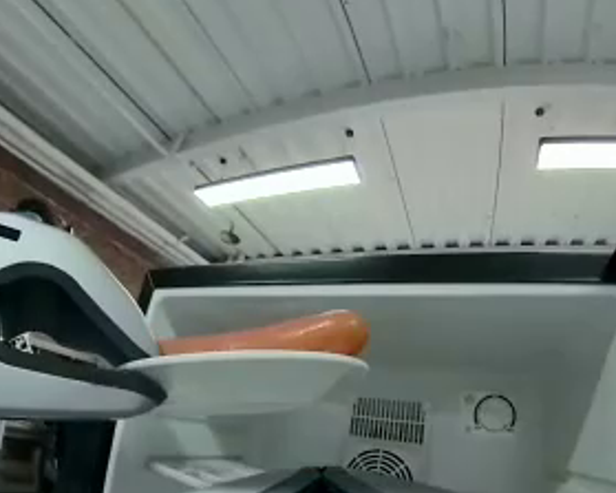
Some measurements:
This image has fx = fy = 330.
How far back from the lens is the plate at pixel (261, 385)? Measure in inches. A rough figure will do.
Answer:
5
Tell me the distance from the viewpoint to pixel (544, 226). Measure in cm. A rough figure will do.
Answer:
261
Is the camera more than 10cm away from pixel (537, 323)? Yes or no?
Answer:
yes
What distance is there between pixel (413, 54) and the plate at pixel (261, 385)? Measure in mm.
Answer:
1932
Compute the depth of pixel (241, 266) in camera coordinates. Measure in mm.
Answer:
268
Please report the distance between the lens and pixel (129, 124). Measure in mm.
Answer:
2330
